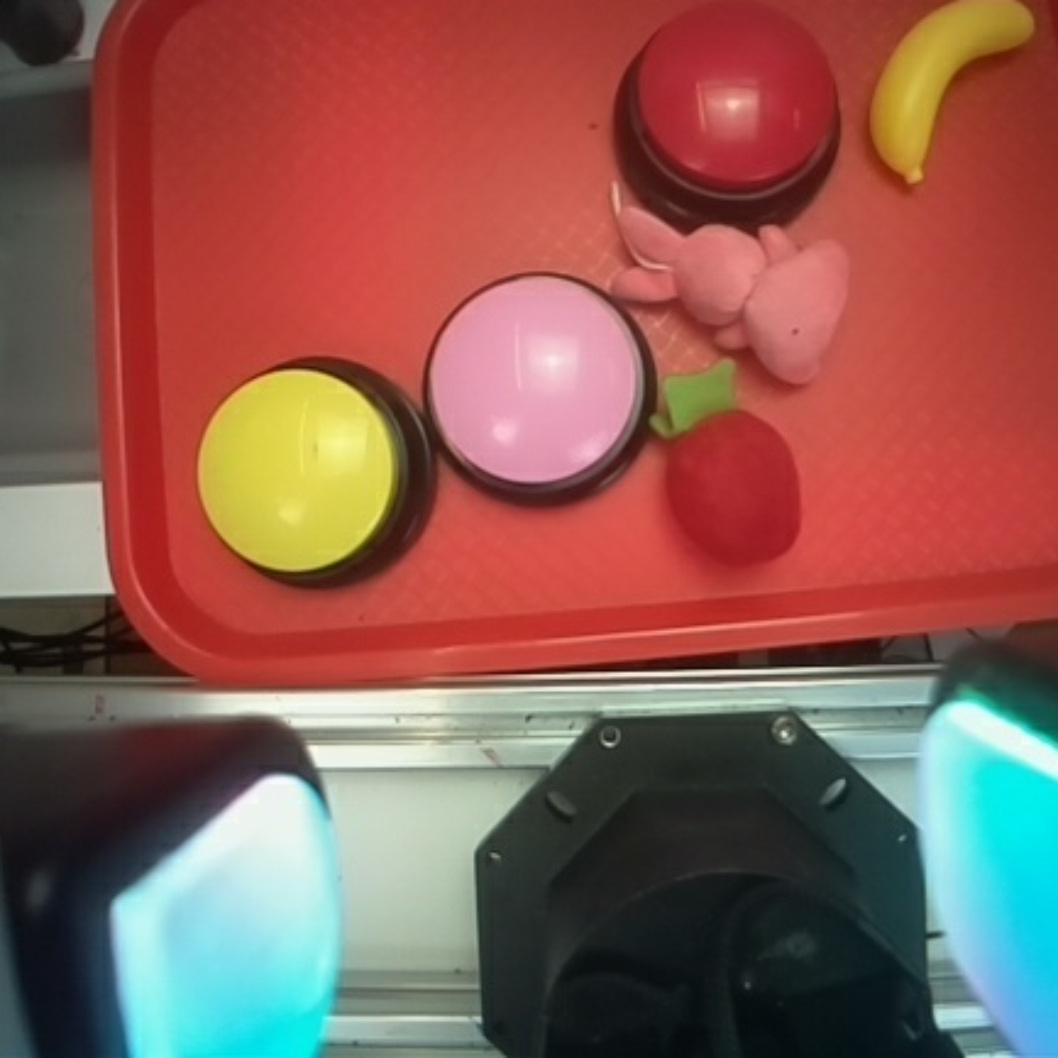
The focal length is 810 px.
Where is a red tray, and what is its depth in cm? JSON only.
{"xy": [966, 179], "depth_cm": 32.0}
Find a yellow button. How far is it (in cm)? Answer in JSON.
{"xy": [304, 467], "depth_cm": 27.7}
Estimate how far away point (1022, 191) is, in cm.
32.1
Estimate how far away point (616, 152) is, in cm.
31.4
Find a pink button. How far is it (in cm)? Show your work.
Position in the image: (536, 379)
Opposite edges: (426, 387), (653, 387)
Size in pixels = 653 - 426 = 227 px
Real size ≈ 8.0 cm
Distance = focal length * real size / size in pixels = 810 * 8.0 / 227 = 28.5 cm
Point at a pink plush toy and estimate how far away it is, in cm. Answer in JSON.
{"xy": [748, 291], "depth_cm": 28.5}
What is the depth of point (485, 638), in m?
0.29
